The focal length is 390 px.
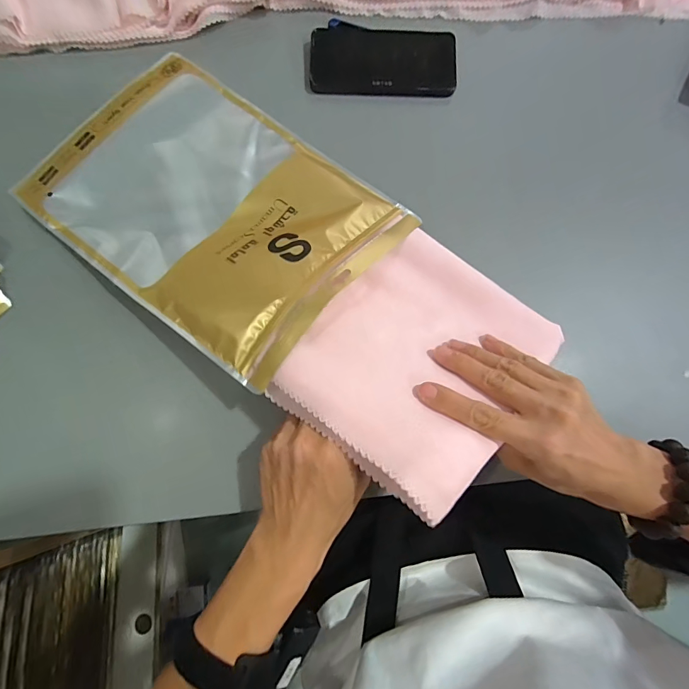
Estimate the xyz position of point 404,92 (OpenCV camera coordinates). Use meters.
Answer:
(0.068, -0.284, 0.441)

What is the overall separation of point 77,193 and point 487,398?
0.450 m

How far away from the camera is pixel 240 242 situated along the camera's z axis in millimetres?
377

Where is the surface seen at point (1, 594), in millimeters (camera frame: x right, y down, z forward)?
(-390, 285, 445)

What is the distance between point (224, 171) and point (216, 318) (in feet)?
0.589

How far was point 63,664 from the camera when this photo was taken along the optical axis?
0.525 meters

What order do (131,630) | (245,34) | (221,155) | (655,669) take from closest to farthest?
1. (655,669)
2. (221,155)
3. (245,34)
4. (131,630)

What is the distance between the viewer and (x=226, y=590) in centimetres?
28.7

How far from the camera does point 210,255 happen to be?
37.2cm

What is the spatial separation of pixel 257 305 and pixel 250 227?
0.097m

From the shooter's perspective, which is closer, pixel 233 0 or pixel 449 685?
pixel 449 685

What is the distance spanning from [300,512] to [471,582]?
21.7 centimetres

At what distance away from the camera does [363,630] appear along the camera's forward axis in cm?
38.2

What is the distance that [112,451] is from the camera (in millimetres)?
372

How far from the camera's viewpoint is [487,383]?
0.298 m

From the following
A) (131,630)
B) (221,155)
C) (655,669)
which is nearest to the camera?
(655,669)

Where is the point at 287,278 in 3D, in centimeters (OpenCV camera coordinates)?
(-5.0, -5.8, 34.3)

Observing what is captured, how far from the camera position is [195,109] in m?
0.434

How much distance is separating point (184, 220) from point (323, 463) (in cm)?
28.7

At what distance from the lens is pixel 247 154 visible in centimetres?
41.9

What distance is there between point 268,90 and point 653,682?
64.4 centimetres

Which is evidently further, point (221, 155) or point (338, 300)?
point (221, 155)

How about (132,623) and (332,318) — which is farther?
(132,623)
